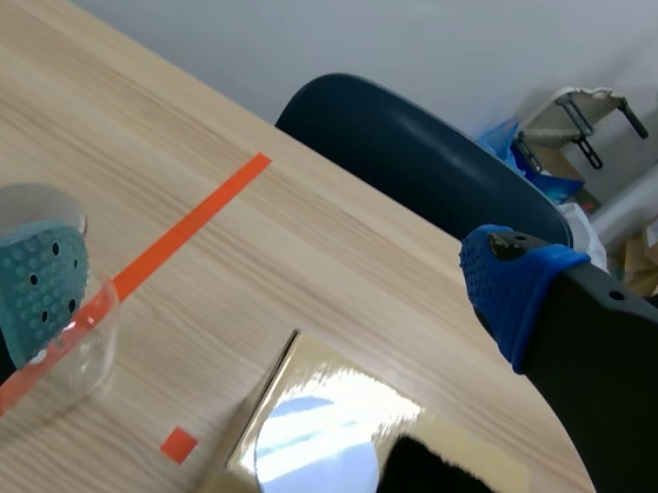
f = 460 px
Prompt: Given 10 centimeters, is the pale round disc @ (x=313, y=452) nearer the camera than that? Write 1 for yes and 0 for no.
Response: 0

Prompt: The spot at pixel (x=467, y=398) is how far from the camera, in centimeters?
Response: Roughly 43.9 centimeters from the viewpoint.

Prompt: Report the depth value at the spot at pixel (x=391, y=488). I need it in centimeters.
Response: I'd say 24.7 centimeters.

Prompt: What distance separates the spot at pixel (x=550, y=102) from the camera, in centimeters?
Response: It's about 176.5 centimeters away.

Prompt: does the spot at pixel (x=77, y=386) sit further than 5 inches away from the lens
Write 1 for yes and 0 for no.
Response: 1

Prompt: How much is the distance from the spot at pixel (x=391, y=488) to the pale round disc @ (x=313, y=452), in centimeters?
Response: Approximately 4.5 centimeters.

